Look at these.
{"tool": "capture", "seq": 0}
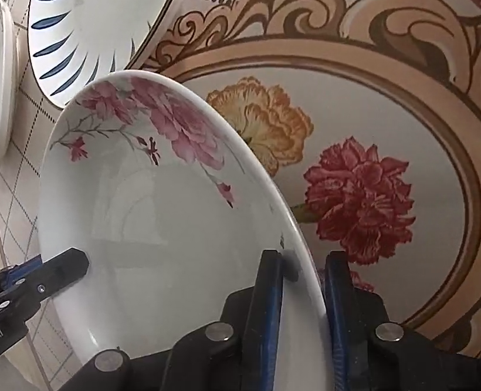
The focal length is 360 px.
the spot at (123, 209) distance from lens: 20.7 centimetres
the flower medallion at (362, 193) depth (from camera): 13.8 centimetres
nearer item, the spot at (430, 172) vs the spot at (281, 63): the spot at (430, 172)
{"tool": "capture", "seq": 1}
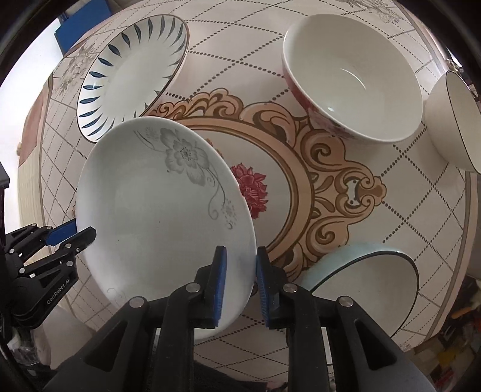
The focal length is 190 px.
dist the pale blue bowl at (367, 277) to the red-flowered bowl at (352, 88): 19.2 centimetres
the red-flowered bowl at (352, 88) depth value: 12.9 centimetres
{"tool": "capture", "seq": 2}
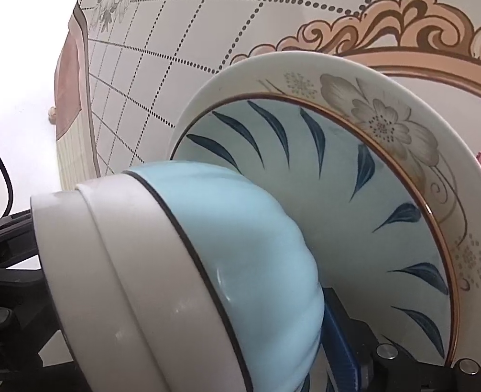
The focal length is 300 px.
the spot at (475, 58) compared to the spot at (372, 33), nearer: the spot at (475, 58)
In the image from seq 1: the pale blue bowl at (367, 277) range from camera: 14.9 centimetres
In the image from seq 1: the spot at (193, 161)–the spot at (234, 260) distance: 8.0 centimetres
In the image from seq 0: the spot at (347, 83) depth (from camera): 13.4 centimetres
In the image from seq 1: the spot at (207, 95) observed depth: 15.5 centimetres
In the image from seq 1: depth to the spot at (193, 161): 13.4 centimetres
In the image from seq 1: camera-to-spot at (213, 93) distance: 15.4 centimetres
